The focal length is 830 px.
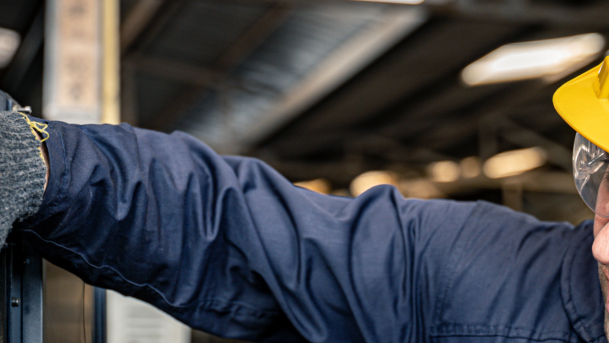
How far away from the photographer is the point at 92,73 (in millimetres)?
2591

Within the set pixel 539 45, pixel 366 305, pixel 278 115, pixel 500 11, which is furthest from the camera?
pixel 278 115

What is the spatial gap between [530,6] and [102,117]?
119 inches

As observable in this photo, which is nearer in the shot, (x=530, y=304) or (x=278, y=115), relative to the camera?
(x=530, y=304)

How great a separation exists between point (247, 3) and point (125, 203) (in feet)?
13.7

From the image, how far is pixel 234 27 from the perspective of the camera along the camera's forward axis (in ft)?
20.2

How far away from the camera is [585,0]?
17.9ft

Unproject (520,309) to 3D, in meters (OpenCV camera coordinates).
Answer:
(0.35, 0.22, 1.30)

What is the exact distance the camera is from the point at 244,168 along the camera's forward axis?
128 cm

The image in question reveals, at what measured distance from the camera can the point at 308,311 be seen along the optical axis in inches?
51.0

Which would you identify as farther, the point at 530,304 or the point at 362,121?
the point at 362,121

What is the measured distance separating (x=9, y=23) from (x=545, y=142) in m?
4.68

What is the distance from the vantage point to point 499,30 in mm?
5562

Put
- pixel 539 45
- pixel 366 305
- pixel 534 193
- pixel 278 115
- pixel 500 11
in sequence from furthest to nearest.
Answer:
pixel 534 193 > pixel 278 115 > pixel 539 45 > pixel 500 11 > pixel 366 305

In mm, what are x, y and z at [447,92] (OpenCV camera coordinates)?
(1175, -644, 6796)

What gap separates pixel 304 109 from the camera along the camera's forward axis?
280 inches

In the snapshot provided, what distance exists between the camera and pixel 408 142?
8.12 meters

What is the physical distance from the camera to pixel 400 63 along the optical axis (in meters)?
6.10

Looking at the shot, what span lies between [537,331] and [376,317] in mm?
257

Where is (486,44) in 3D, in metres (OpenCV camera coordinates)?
(1.27, -0.88, 5.78)

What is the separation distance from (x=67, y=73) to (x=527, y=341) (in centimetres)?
177

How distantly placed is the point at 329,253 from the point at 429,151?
6.98 metres

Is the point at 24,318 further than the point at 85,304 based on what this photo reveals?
No
